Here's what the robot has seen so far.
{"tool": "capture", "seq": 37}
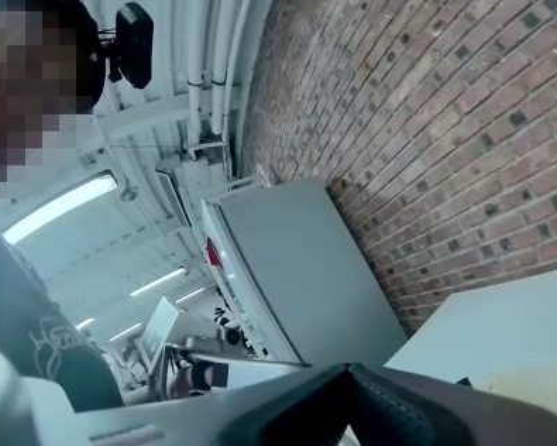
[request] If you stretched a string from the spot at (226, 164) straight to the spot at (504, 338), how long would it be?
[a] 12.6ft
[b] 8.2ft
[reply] b
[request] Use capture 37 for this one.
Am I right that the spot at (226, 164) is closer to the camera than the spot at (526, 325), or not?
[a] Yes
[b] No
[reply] b
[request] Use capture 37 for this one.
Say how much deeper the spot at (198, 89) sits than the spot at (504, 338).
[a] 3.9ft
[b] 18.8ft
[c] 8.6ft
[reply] a
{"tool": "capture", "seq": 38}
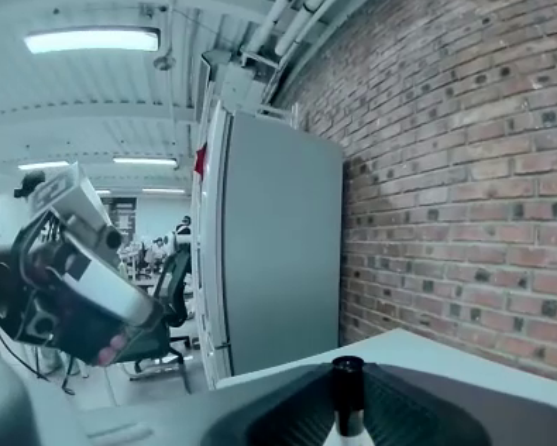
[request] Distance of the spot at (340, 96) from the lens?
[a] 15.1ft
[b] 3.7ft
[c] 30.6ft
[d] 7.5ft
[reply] b
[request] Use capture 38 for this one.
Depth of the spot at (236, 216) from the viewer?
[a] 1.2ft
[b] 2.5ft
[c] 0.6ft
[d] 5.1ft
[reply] b
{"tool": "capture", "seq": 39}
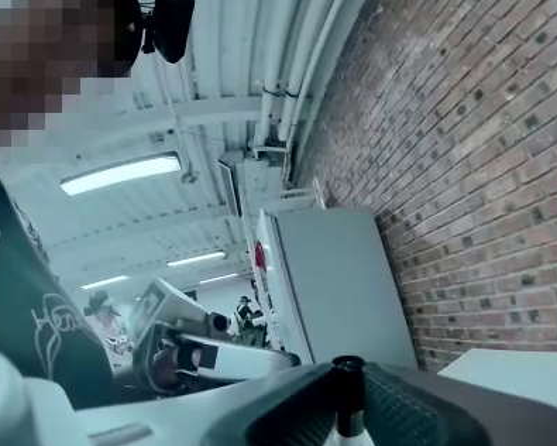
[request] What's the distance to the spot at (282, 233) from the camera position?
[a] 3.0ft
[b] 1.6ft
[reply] a
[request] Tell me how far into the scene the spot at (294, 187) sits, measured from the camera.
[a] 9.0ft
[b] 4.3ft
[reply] a
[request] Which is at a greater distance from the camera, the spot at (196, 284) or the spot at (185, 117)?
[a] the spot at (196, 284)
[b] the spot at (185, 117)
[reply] a
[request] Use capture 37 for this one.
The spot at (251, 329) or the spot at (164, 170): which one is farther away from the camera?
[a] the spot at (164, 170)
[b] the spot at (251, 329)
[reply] a
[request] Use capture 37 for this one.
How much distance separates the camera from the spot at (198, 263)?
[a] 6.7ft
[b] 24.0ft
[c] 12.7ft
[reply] c
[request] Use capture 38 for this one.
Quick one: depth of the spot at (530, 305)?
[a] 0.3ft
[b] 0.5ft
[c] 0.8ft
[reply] c
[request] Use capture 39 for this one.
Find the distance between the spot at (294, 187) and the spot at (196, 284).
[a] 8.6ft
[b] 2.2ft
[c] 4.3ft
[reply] a
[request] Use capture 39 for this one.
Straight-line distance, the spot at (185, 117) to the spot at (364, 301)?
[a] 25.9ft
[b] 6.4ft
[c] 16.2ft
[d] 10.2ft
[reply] b
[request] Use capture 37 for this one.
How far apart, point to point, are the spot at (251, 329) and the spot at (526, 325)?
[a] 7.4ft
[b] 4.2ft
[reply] b
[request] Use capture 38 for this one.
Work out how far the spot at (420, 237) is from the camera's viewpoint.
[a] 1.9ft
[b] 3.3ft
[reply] a
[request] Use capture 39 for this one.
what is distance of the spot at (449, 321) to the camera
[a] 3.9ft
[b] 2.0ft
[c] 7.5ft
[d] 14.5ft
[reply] b
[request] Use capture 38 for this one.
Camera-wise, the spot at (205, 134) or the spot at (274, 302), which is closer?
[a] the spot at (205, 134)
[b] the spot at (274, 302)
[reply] b
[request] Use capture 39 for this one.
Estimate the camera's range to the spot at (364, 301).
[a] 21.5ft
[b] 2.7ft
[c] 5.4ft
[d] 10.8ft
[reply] b
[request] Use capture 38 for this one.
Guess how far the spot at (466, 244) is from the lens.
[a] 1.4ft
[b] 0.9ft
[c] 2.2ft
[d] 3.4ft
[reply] a
